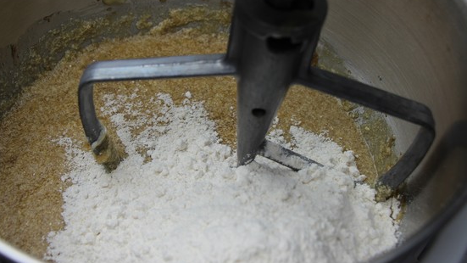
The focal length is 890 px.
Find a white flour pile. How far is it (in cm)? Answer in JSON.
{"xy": [211, 209], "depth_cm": 33.0}
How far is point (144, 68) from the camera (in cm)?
30.7
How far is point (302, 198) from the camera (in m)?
0.333
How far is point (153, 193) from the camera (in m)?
0.348
